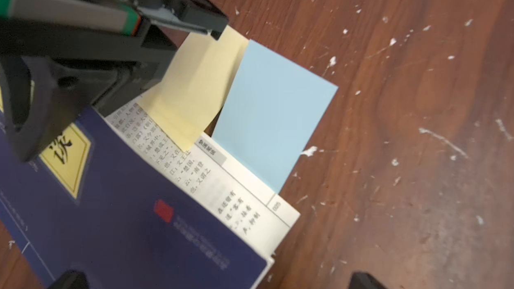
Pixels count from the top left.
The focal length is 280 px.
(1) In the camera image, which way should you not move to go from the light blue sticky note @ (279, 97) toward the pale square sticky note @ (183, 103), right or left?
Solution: Right.
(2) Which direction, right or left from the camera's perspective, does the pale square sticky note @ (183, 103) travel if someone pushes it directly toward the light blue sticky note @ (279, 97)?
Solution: Right.
